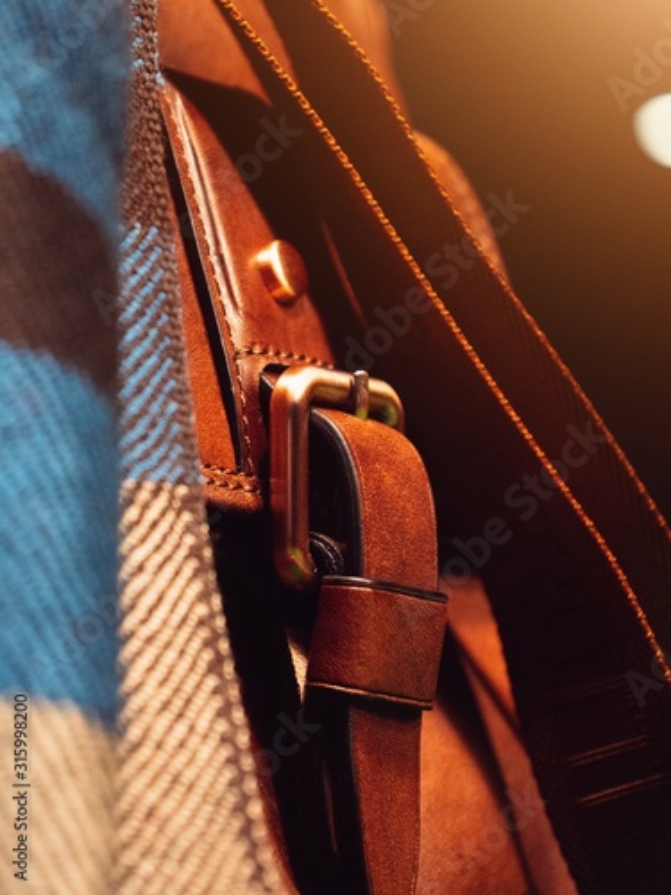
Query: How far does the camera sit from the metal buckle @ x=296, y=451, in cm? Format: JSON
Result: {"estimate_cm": 27.2}
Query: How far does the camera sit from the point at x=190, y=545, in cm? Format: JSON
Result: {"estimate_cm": 22.5}
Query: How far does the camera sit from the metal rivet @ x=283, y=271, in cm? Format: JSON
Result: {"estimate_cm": 30.4}
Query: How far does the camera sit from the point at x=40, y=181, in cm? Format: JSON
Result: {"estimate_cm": 23.2}
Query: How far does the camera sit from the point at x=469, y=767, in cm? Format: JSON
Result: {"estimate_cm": 31.1}
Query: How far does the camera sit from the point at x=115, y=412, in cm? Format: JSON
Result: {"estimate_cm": 22.6}
